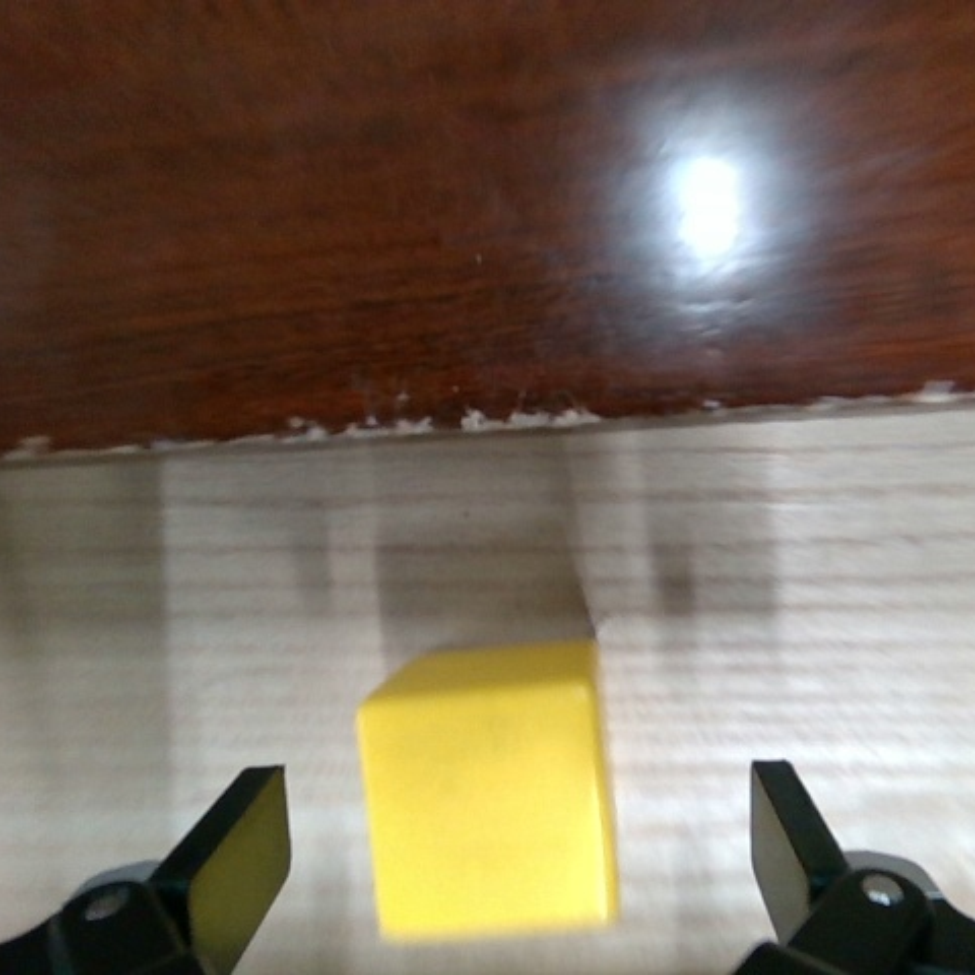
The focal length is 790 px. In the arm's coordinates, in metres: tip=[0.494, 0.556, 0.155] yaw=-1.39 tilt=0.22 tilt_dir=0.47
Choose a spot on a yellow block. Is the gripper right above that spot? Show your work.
Yellow block: at (490, 789)
Spot straight below the gripper: (519, 776)
Error right in the picture ≈ -0.004 m
Error up in the picture ≈ 0.003 m
Picture right, in the arm's axes = (cos(yaw), sin(yaw)) = (cos(-1.39), sin(-1.39)) = (0.180, -0.984)
Picture up, in the arm's axes = (-sin(yaw), cos(yaw)) = (0.984, 0.180)
Move = error right × picture right + error up × picture up = -0.004 × (0.180, -0.984) + 0.003 × (0.984, 0.180) = (0.002, 0.004) m
New position = tip + move = (0.494, 0.556) + (0.002, 0.004) = (0.496, 0.560) m
Distance to move = √(0.002² + 0.004²) = 0.004 m
Lined up (within 0.02 m)? 0.004 < 0.02, so yes
